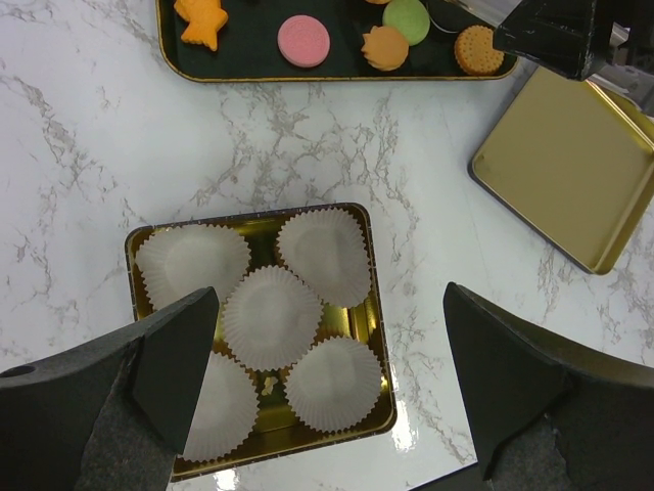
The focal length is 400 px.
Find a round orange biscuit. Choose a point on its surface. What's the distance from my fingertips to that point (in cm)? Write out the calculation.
Where the fingertips would meet: pixel (328, 296), depth ≈ 14.9 cm
Round orange biscuit: pixel (477, 58), depth ≈ 36.7 cm
Ahead = object depth - fingertip depth = 36.7 - 14.9 = 21.8 cm
Right of the fingertips ≈ 13.5 cm
Down from the fingertips ≈ -19.2 cm
Distance = √(ahead² + right² + down²) = √(21.8² + 13.5² + (-19.2)²) = 32.0 cm
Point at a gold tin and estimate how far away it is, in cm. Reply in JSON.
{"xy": [280, 434], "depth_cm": 30.4}
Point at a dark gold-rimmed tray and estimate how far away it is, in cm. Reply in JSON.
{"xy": [248, 56], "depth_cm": 33.5}
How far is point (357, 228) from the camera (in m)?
0.309
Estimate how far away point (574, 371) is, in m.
0.072
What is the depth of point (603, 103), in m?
0.409
